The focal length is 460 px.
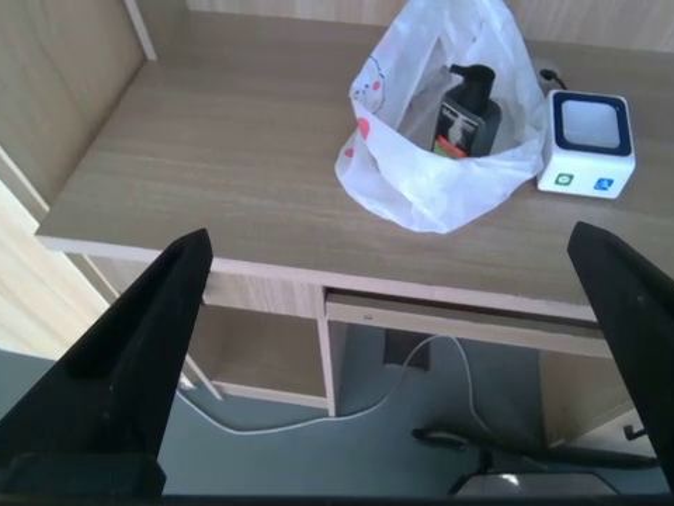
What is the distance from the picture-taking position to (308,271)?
492 millimetres

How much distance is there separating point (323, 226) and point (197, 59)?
368 mm

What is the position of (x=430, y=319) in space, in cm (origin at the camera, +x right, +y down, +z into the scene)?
(11.5, 8.3, 57.7)

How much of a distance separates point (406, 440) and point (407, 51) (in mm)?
844

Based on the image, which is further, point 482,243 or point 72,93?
point 72,93

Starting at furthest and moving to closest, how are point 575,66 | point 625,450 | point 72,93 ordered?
point 625,450 → point 575,66 → point 72,93

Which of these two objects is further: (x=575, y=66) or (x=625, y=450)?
(x=625, y=450)

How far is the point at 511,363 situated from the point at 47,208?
105.0 centimetres

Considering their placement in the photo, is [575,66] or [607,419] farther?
[607,419]

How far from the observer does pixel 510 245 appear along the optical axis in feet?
1.678

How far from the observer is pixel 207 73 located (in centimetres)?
68.4

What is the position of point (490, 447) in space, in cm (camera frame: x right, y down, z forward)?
(35.0, 44.4, 105.3)

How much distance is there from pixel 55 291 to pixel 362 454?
71.0 centimetres

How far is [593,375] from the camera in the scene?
888 millimetres

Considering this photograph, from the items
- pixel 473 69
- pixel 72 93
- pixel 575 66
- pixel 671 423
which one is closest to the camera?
pixel 671 423

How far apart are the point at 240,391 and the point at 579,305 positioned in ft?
2.633

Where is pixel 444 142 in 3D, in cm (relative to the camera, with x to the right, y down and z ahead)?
(12.3, -12.6, 53.6)

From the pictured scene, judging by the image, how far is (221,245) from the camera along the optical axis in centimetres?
50.9

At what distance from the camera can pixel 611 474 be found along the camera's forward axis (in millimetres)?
1018

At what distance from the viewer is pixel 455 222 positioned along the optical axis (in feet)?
1.594

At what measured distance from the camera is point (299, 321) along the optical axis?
3.628 feet

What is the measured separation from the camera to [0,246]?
0.648m

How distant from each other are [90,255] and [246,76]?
33.2 centimetres
